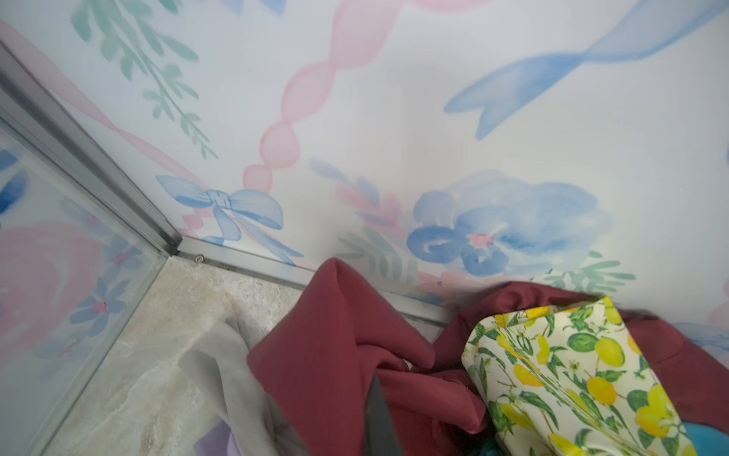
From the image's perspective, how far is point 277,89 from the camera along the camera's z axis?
162mm

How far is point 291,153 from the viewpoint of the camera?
7.95 inches

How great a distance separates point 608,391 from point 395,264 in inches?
8.70

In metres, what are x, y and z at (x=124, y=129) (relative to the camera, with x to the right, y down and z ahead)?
(-0.205, -0.085, 0.222)

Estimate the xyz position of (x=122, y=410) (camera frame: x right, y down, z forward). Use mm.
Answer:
(-241, 168, 258)

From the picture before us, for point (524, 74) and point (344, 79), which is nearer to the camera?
point (524, 74)

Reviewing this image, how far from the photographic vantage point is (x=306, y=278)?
1.177 feet

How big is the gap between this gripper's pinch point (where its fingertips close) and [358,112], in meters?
0.140

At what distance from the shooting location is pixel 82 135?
0.760 ft

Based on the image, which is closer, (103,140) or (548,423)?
(548,423)

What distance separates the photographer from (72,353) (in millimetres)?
298

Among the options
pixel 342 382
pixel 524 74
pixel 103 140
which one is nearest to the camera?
pixel 342 382

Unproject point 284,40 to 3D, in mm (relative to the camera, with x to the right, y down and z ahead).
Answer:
(-40, -97, 138)

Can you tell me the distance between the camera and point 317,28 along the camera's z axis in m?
0.130

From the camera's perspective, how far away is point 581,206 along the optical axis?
0.179 m

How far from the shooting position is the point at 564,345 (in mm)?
246

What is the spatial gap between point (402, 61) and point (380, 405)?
14.4 centimetres

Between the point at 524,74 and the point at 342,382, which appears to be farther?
the point at 524,74

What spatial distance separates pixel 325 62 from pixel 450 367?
0.964ft

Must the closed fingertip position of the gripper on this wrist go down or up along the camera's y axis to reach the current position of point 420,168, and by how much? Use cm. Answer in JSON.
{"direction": "up", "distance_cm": 9.5}

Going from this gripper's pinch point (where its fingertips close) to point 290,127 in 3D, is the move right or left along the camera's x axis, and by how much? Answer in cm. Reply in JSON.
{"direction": "left", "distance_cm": 4.8}

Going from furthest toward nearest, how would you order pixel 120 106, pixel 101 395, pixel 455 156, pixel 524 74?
pixel 101 395, pixel 120 106, pixel 455 156, pixel 524 74

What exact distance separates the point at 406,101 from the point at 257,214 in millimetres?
203

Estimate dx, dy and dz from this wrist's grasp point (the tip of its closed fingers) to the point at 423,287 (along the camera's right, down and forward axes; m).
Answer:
(0.085, 0.014, 0.236)

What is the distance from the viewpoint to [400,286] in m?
0.343

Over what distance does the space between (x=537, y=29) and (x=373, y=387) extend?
0.151 meters

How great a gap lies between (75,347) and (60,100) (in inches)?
10.26
